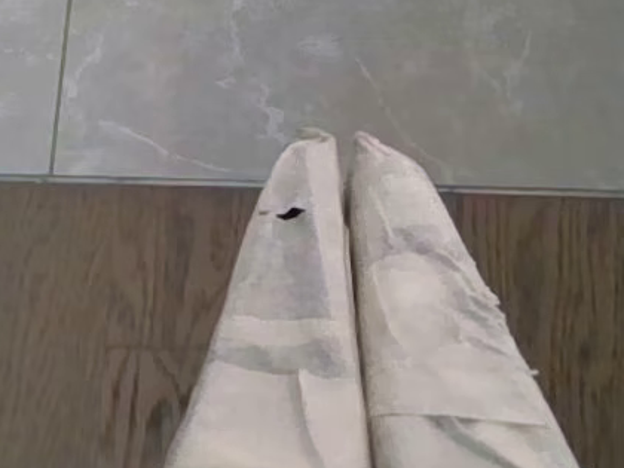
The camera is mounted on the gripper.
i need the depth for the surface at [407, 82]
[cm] It's roughly 78.5 cm from the lens.
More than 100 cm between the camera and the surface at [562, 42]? no
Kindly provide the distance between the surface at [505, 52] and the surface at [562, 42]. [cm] About 4.9 cm, straight-line.
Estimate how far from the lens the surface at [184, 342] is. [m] The surface at [184, 342] sits about 0.706 m away.
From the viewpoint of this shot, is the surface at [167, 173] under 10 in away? no
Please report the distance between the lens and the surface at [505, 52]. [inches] Its depth is about 31.5 in.
